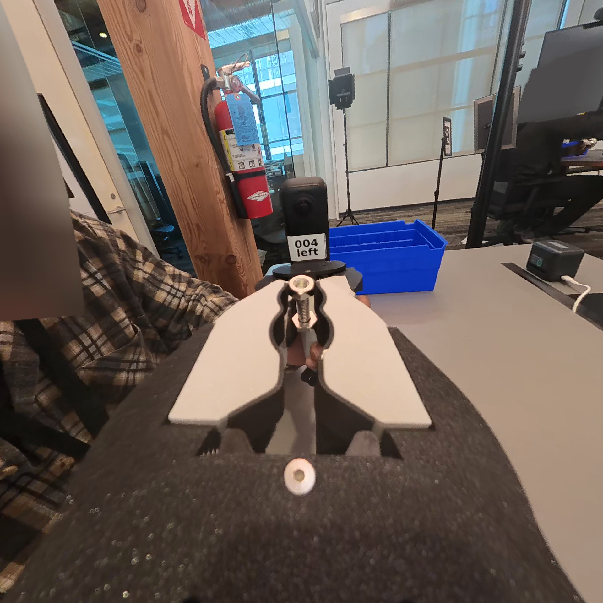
How much distance separates the camera from the spot at pixel [536, 218]?
Options: 2.11 metres | 3.35 metres | 1.33 metres | 5.30 metres
Answer: 2.11 metres
How much distance separates the camera from the spot at pixel [550, 541]?
Options: 0.18 metres | 0.08 metres
Answer: 0.18 metres
How much distance separates the camera from the spot at pixel [306, 328]?
Options: 0.15 metres | 0.10 metres | 0.07 metres | 0.22 metres
Answer: 0.15 metres
How much distance separates the camera from the spot at pixel [435, 101]?
Options: 12.92 metres | 7.27 metres | 4.09 metres
Answer: 4.09 metres
How much distance separates the camera from the spot at pixel [379, 95]?
Options: 4.14 metres | 2.02 metres
Answer: 4.14 metres
How much distance separates the camera from the spot at pixel [464, 134]?
Options: 1.79 metres | 6.55 metres | 2.76 metres | 4.25 metres
Answer: 4.25 metres
